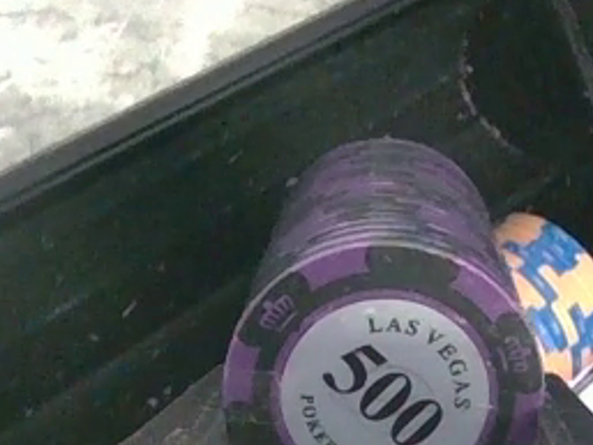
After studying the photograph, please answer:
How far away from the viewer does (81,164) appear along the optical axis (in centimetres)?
16.5

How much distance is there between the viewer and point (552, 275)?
205 mm

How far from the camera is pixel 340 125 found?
21.9cm

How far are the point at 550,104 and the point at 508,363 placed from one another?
12.0 cm

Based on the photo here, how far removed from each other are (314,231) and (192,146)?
0.195 ft

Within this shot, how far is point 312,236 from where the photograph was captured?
0.129 metres

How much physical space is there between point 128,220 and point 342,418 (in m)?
0.079

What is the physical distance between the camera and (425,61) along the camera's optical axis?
0.754 feet

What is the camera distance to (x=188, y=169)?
190 millimetres

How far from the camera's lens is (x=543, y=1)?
0.702ft

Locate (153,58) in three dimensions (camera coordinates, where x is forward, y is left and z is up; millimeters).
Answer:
(210, 28, 33)

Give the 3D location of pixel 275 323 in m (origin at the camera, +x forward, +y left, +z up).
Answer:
(0.121, 0.002, -0.012)

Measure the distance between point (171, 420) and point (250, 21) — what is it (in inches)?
4.81

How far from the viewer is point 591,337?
8.13 inches

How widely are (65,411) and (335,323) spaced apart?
85 mm

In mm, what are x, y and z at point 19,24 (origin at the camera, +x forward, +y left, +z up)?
(196, 51, 37)

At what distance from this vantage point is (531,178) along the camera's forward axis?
0.773 ft

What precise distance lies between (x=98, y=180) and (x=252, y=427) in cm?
6.3
